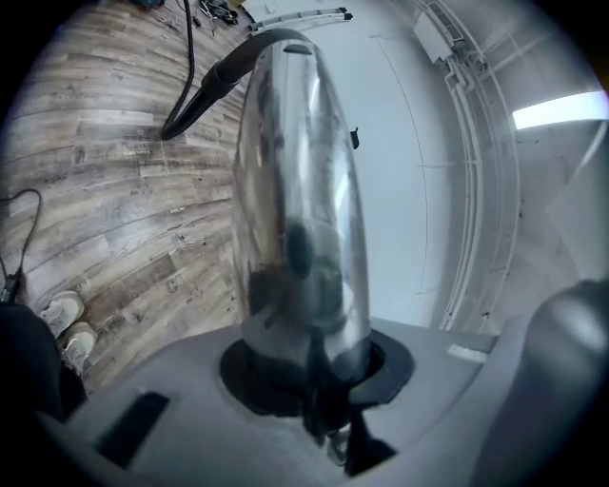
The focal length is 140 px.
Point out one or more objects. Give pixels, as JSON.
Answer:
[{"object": "hose", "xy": [189, 48]}, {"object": "shiny tube", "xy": [299, 189]}]

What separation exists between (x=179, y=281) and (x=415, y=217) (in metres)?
2.979

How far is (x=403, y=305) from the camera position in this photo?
2.757m

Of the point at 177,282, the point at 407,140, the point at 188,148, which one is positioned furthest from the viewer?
the point at 407,140

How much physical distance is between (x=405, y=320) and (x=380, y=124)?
4159 millimetres

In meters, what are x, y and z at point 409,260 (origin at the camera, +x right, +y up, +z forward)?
(1.885, -0.376, 2.393)

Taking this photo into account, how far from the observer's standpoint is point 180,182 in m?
0.613

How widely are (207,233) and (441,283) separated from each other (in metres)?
3.984

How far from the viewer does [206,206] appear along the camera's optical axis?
79.3cm

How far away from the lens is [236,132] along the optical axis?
1075 mm

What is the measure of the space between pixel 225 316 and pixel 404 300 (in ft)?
11.021

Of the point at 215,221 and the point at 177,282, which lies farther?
the point at 215,221

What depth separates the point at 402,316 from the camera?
287.5cm

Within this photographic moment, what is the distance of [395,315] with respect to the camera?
2.889m

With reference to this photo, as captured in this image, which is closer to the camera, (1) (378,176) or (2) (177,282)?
(2) (177,282)

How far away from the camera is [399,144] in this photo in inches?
70.91

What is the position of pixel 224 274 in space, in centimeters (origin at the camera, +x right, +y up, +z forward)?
(-56.6, -22.7, 86.0)

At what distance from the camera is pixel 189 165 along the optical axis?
0.666 m
